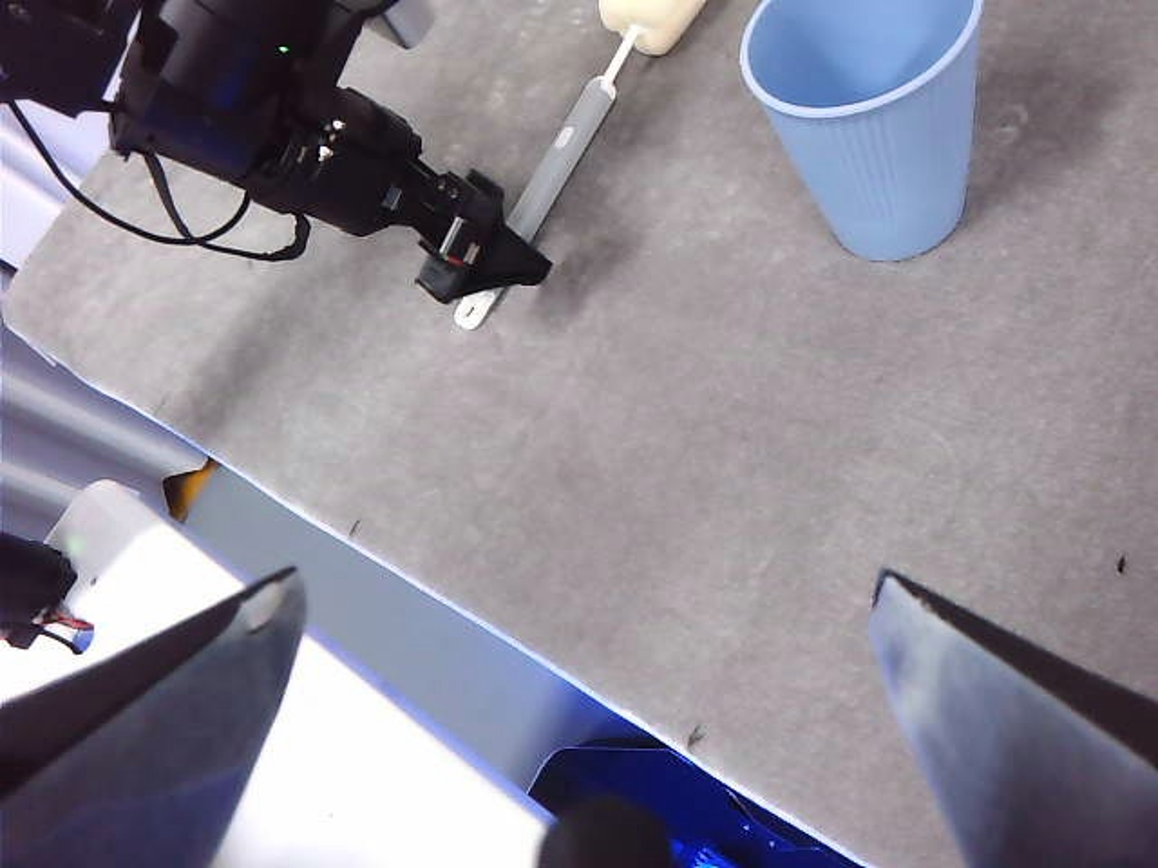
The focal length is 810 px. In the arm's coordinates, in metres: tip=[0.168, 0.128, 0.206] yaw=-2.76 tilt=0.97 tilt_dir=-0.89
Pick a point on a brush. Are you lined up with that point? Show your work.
Brush: at (563, 161)
Spot straight below the gripper: (812, 769)
Error right in the image: about -0.093 m
Error up in the image: about 0.328 m
Image right, in the arm's axes = (cos(yaw), sin(yaw)) = (cos(-2.76), sin(-2.76)) = (-0.928, -0.372)
Image up, in the arm's axes = (-sin(yaw), cos(yaw)) = (0.372, -0.928)
Move = error right * image right + error up * image up = -0.093 * (-0.928, -0.372) + 0.328 * (0.372, -0.928) = (0.208, -0.270) m
Goal = tip + move = (0.168, 0.128) + (0.208, -0.270) = (0.376, -0.142) m
Distance to move = sqrt(0.208^2 + (-0.270)^2) = 0.341 m
Lined up (within 0.02 m)? 0.341 >= 0.02, so no
